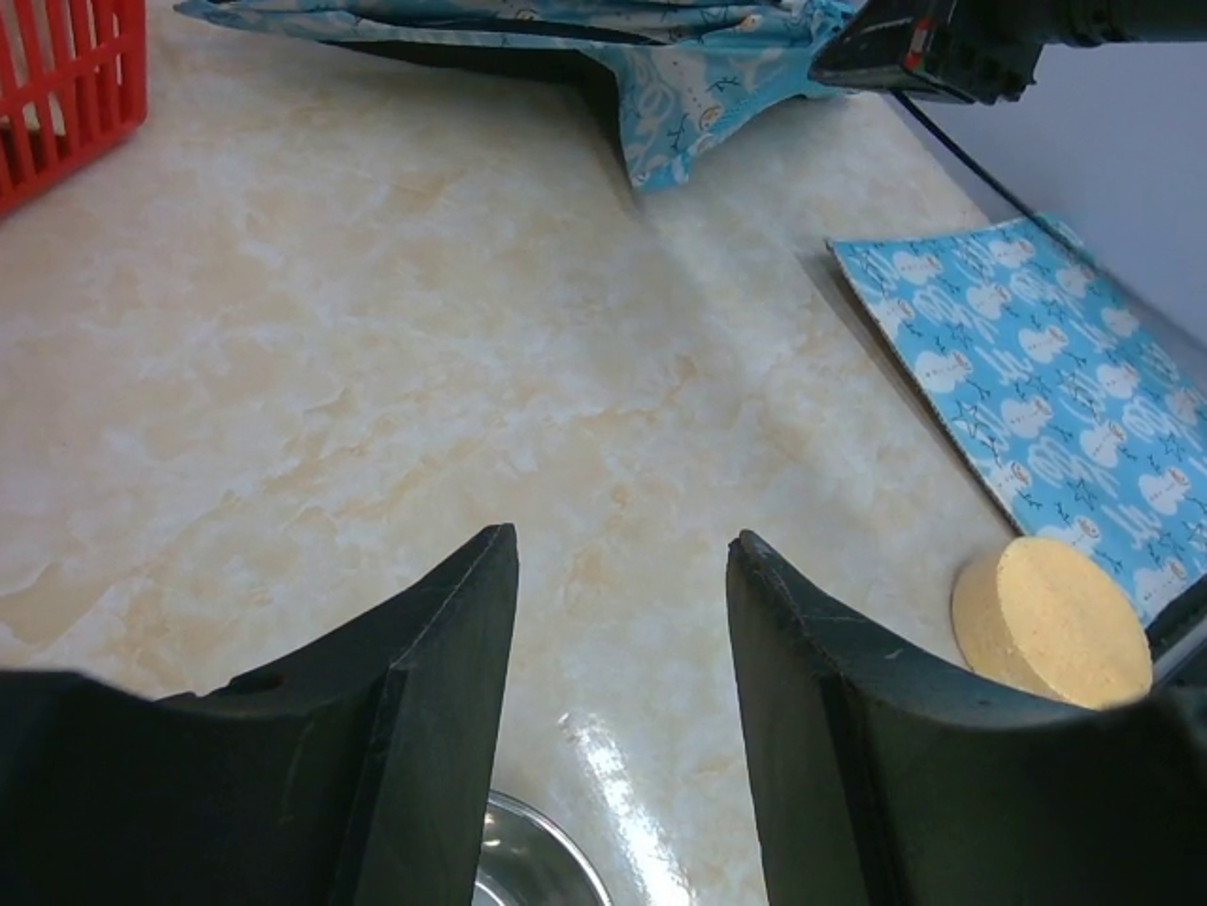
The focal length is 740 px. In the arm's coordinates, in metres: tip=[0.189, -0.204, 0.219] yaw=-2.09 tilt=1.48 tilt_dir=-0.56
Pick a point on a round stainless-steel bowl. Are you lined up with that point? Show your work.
Round stainless-steel bowl: at (530, 867)
Going straight down, the gripper lands at: (458, 760)
Offset right in the image ≈ 0.028 m
Offset up in the image ≈ -0.041 m
Image right, in the arm's axes = (cos(yaw), sin(yaw)) = (cos(-2.09), sin(-2.09)) = (-0.496, -0.868)
Image up, in the arm's axes = (-sin(yaw), cos(yaw)) = (0.868, -0.496)
Move = offset right × image right + offset up × image up = 0.028 × (-0.496, -0.868) + (-0.041) × (0.868, -0.496) = (-0.049, -0.004) m
New position = tip + move = (0.189, -0.204) + (-0.049, -0.004) = (0.140, -0.208) m
Length of the move = √((-0.049)² + (-0.004)²) = 0.049 m
Lined up (within 0.02 m)? 0.049 ≥ 0.02, so no
